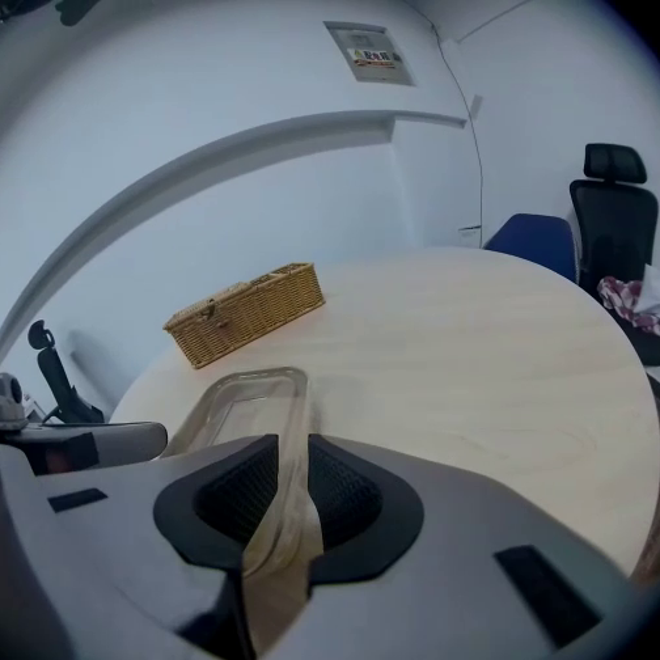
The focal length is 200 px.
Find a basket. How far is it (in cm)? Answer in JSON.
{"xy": [246, 313], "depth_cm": 34.4}
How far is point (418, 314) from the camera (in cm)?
26.0
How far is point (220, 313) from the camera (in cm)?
32.3
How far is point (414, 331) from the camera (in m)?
0.231
